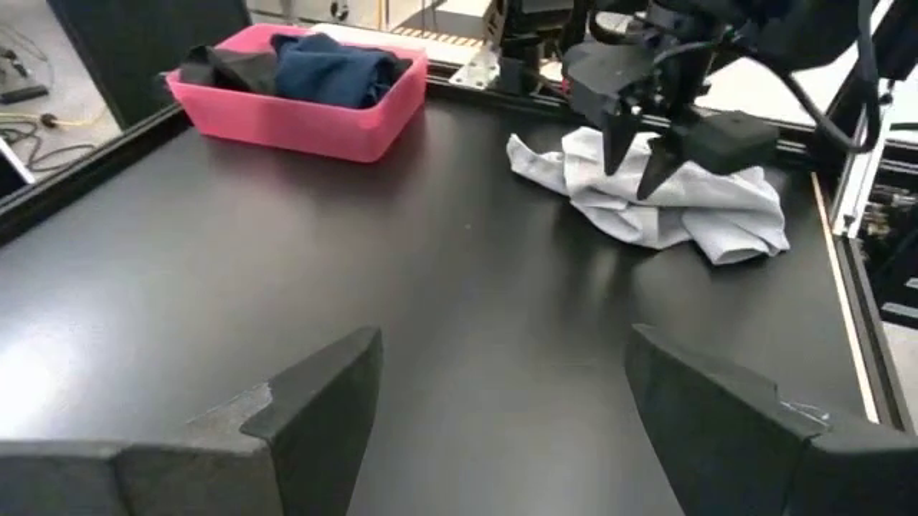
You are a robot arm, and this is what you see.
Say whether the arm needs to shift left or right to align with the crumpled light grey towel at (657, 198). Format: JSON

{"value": "right"}

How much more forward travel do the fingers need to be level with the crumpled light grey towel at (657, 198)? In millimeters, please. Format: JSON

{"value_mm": 317}

